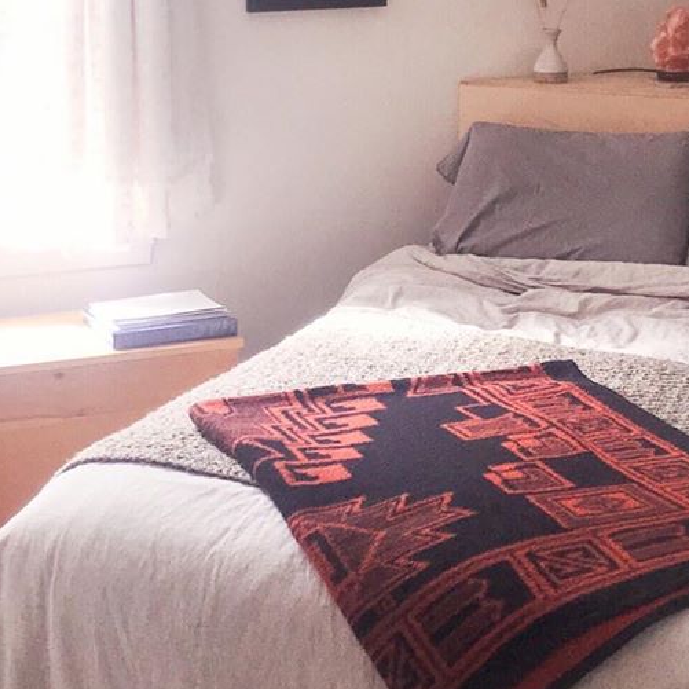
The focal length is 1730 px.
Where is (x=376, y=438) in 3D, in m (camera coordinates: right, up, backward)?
(0.05, -0.15, -2.82)

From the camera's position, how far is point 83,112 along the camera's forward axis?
157 inches

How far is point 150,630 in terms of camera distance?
2509 mm

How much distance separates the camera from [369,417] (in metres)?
2.93

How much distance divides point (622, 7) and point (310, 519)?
8.18ft

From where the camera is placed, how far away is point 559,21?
179 inches

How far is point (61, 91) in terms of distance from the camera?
3970mm

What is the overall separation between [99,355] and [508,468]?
140cm

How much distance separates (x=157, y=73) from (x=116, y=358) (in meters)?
0.69

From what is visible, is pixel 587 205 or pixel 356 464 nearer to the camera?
pixel 356 464

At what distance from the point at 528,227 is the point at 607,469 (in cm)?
137

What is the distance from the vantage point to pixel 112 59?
13.0 ft

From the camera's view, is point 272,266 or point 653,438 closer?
point 653,438

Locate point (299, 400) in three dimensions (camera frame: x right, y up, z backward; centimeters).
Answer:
(-8, -10, -299)

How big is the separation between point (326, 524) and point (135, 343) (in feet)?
4.90

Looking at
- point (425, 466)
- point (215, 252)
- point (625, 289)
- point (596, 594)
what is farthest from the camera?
point (215, 252)

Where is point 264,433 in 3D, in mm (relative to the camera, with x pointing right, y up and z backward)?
(-129, -145, -2804)

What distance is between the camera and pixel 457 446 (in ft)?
9.11

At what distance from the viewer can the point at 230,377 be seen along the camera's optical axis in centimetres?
317

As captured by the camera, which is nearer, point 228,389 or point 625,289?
point 228,389

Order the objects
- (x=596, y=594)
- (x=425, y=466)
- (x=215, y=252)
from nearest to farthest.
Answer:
(x=596, y=594) → (x=425, y=466) → (x=215, y=252)

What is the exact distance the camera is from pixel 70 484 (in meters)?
2.71

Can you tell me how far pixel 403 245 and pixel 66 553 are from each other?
211 centimetres
